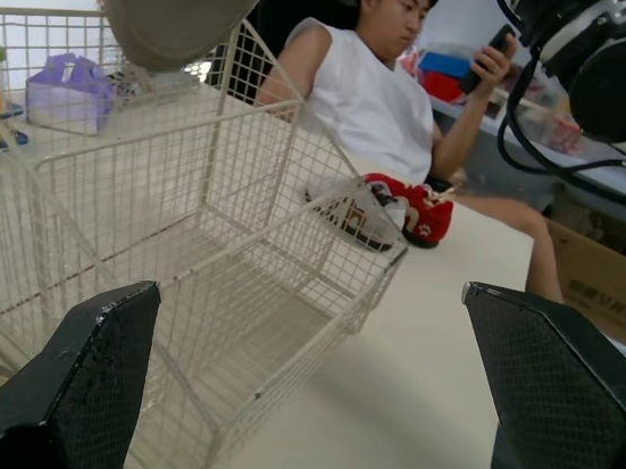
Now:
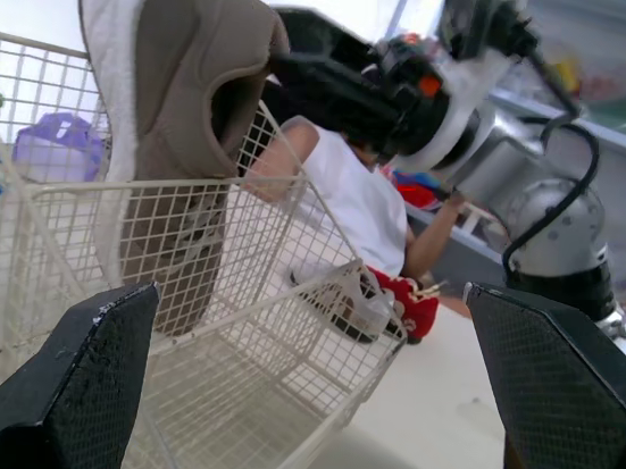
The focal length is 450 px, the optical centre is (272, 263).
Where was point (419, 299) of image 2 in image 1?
[434, 203]
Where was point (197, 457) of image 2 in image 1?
[219, 366]
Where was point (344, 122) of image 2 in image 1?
moved
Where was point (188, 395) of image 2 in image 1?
[209, 315]
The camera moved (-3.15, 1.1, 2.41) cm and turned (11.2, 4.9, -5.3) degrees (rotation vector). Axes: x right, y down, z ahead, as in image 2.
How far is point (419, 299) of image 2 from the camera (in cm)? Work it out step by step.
Same point in image 1: (434, 203)
Lens distortion: small
With the camera's turn undone = (434, 203) rotated by (-11.2, -4.9, 5.3) degrees = (392, 305)
Shift in x = 392 - 419 = -27 px
Pixels from centre = 392 - 272 = 120 px
Depth = (focal length × move right - pixels from centre × move ahead) / shift = (450 × (-3.15) - 120 × 2.41) / (-27) = (-1417.5 - 289.2) / (-27) = -1706.7 / (-27) = 63.2 cm
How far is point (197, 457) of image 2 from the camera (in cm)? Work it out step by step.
Same point in image 1: (219, 366)
Lens distortion: small
With the camera's turn undone = (219, 366) rotated by (-11.2, -4.9, 5.3) degrees = (160, 459)
Shift in x = 160 - 197 = -37 px
Pixels from centre = 160 - 272 = -112 px
Depth = (focal length × move right - pixels from centre × move ahead) / shift = (450 × (-3.15) - (-112) × 2.41) / (-37) = (-1417.5 - (-269.92)) / (-37) = -1147.58 / (-37) = 31.0 cm
